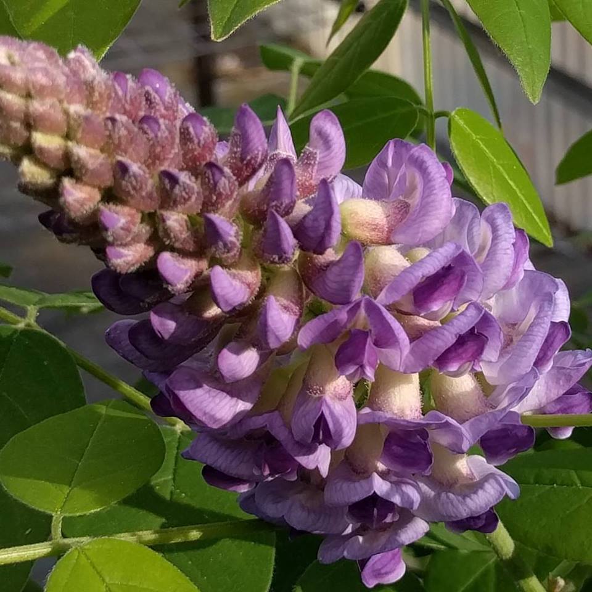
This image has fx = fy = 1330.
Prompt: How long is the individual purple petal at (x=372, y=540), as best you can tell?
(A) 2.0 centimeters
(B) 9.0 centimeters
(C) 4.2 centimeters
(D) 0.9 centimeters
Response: (A) 2.0 centimeters

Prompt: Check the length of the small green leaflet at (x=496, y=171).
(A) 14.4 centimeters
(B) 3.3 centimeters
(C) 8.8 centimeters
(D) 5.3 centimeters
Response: (B) 3.3 centimeters

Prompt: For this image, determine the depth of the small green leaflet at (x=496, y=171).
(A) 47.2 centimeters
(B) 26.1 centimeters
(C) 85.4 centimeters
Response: (B) 26.1 centimeters

